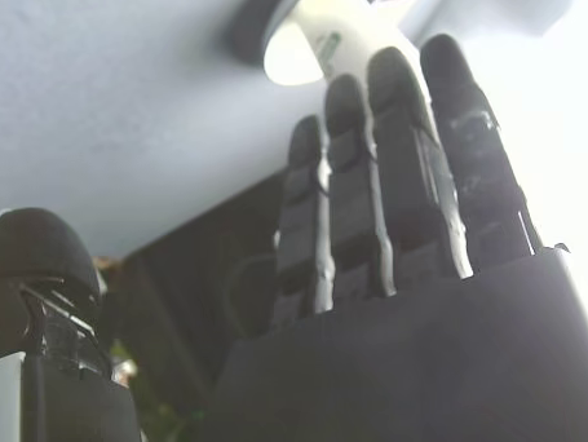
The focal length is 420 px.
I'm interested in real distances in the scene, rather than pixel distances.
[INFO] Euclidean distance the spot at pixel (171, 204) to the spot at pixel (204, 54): 0.360 m
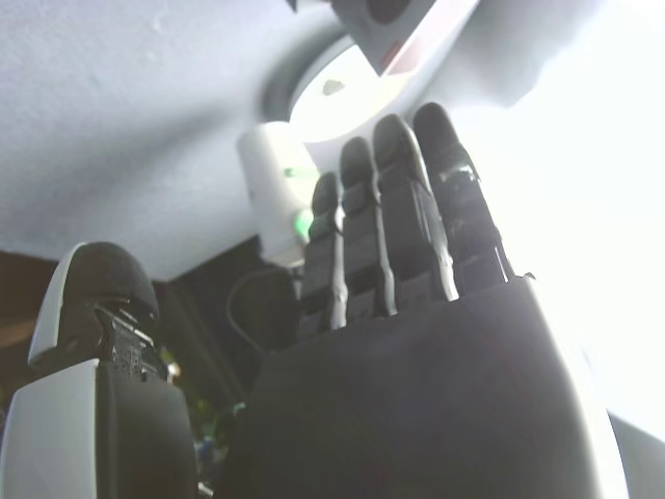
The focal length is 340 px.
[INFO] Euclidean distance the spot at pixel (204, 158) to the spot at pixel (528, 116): 0.481 m
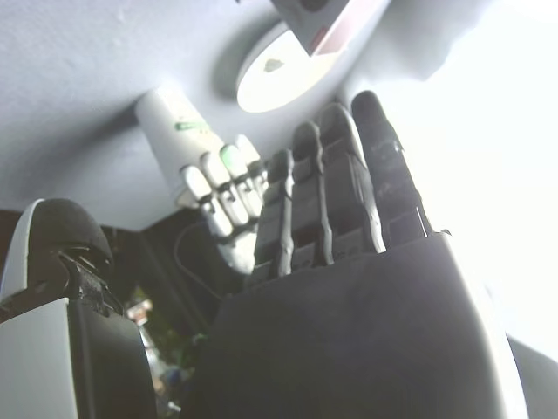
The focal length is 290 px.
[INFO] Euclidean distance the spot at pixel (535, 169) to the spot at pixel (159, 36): 0.600 m
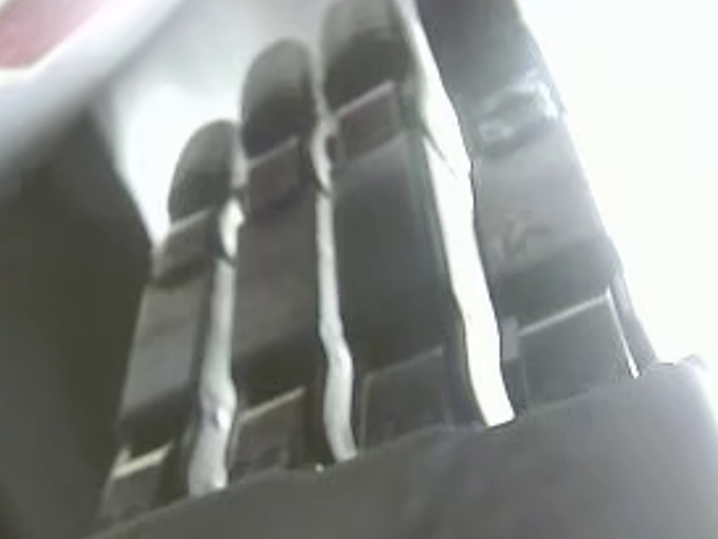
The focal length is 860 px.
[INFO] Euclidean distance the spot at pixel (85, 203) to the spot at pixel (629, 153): 0.614 m
